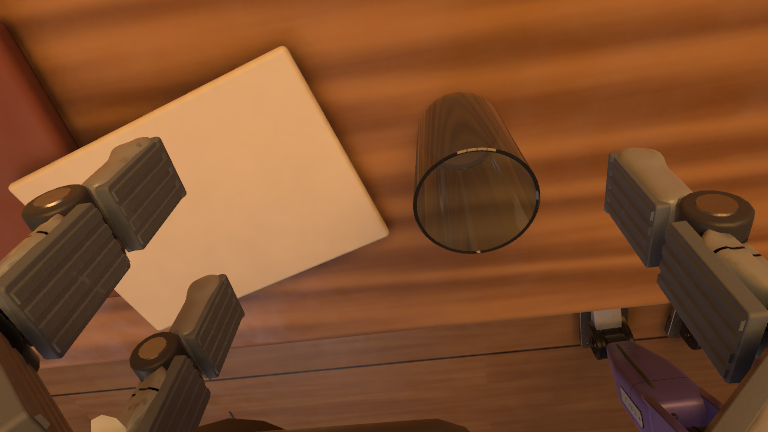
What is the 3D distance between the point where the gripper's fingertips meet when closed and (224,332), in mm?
73

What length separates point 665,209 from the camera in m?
0.116

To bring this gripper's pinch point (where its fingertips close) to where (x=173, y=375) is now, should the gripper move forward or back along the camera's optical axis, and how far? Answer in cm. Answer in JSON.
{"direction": "back", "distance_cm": 1.9}

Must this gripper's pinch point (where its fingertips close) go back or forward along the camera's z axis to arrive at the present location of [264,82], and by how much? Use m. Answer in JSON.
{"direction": "forward", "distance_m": 0.147}

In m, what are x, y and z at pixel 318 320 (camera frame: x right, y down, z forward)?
(-0.060, 0.096, 0.440)

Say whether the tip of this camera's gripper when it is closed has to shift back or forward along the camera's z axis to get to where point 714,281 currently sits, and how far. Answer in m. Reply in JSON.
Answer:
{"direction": "back", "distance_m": 0.059}

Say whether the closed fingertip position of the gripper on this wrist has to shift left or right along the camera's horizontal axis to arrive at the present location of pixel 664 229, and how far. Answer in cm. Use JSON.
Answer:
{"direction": "right", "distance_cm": 6.6}

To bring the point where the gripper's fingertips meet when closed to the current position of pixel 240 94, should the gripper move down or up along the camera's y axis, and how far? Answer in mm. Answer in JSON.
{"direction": "up", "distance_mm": 75}

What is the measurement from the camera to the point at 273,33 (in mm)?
298

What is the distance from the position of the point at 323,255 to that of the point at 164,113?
15.2 centimetres

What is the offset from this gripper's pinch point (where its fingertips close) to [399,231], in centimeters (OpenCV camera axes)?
(0.8, 1.5, 22.6)

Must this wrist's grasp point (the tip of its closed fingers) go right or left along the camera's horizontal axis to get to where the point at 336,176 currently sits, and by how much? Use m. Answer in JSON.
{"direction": "left", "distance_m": 0.038}

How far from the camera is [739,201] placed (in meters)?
0.110

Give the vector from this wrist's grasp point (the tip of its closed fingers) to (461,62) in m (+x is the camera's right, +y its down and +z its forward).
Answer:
(0.045, -0.095, 0.151)

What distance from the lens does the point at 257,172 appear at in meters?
0.335

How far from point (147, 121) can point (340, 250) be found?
16.2 cm

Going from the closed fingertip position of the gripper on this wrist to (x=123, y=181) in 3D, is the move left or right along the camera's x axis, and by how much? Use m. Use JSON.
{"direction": "left", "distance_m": 0.071}

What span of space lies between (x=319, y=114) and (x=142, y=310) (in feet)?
0.747

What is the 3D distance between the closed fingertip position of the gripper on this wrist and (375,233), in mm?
218

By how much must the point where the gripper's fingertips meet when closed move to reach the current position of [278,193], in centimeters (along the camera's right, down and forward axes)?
(-8.0, -1.4, 19.1)
